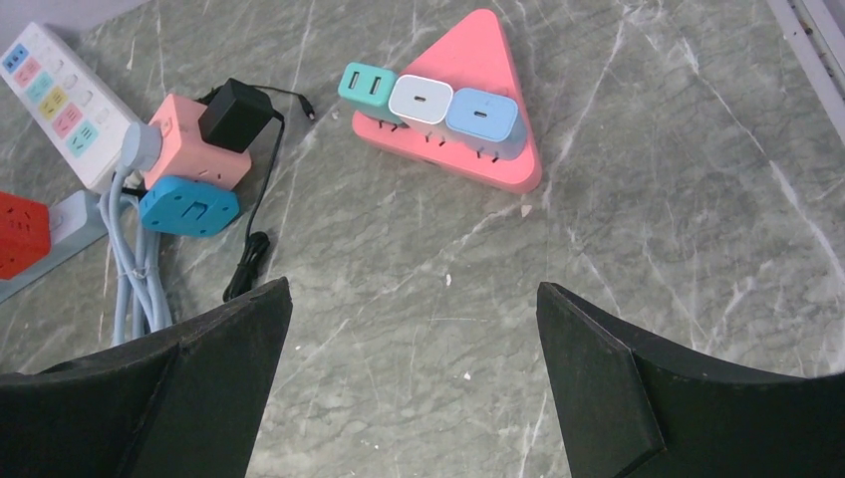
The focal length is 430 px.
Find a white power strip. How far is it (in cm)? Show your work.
Location: (83, 117)
Edge pixels: (44, 130), (98, 77)
Size in the image = sqrt((98 - 44)^2 + (130 - 77)^2) = 76 px
Actual size ≈ 8.2 cm
Depth = focal length * actual size / size in the image = 430 * 8.2 / 76 = 46.4 cm
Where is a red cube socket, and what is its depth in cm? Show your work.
Location: (25, 216)
Edge pixels: (25, 199), (25, 269)
Size in the image = 269 - 199 = 70 px
Actual size ≈ 6.6 cm
Depth = focal length * actual size / size in the image = 430 * 6.6 / 70 = 40.5 cm
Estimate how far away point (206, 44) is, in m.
0.47
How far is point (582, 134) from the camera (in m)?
0.32
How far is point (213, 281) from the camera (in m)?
0.38
